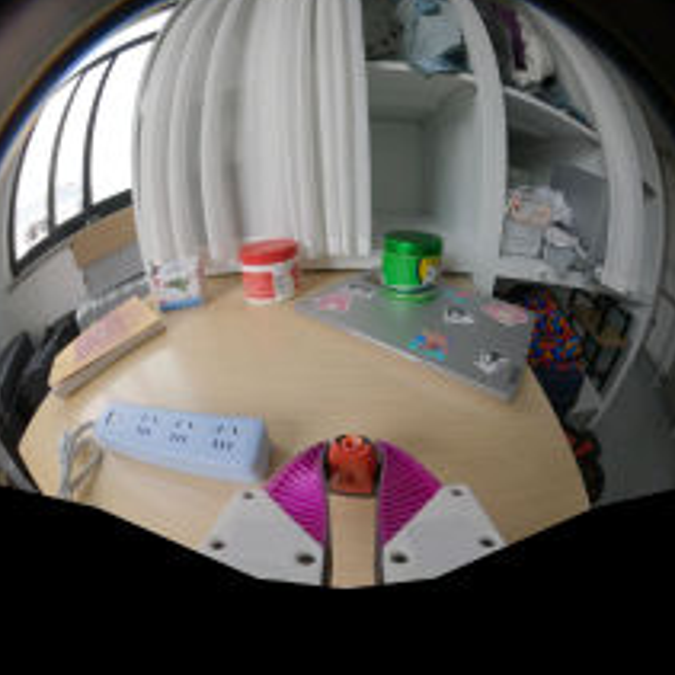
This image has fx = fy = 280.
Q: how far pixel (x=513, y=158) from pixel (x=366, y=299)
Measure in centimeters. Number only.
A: 99.1
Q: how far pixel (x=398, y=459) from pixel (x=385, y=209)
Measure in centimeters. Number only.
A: 109.1
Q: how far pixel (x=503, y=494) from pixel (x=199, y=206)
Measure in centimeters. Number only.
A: 63.0
